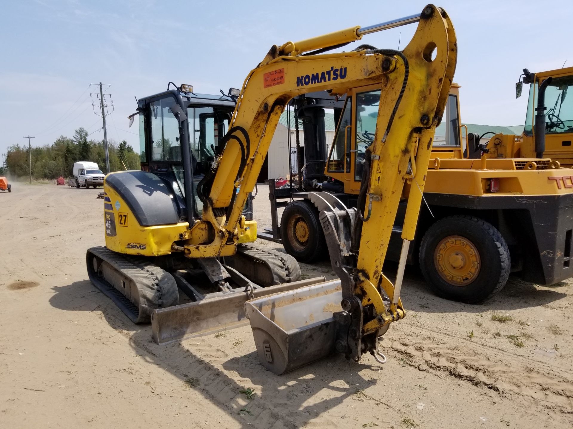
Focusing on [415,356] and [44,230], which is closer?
[415,356]

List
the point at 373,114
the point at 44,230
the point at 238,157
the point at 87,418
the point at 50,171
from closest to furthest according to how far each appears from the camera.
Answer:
1. the point at 87,418
2. the point at 238,157
3. the point at 373,114
4. the point at 44,230
5. the point at 50,171

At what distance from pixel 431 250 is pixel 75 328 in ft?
14.0

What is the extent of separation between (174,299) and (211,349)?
87 centimetres

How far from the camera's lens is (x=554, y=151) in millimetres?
7488

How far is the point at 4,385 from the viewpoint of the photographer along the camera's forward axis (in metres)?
3.59

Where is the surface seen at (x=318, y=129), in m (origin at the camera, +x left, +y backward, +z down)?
(-0.60, -8.49, -1.61)

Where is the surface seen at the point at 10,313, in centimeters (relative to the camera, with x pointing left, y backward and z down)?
(325, -529, 117)

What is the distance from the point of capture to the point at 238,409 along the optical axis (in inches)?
126

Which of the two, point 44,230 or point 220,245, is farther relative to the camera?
point 44,230

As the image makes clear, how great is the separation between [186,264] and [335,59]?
323cm

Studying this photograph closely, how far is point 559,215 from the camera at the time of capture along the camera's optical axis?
5188mm

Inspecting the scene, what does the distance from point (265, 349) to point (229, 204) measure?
6.56 ft

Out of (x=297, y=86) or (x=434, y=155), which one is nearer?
(x=297, y=86)

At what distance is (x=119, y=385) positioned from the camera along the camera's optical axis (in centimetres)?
358

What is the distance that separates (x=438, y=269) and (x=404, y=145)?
2.86 metres

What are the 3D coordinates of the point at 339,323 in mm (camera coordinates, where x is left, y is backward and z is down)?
(-434, -3697, 901)

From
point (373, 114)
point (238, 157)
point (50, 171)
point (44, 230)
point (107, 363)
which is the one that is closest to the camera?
point (107, 363)

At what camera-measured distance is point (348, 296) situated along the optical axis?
11.6ft

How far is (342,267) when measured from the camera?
3588 mm

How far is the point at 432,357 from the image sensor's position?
13.0 feet

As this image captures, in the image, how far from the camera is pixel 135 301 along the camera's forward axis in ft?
16.2

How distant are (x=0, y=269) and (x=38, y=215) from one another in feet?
29.9
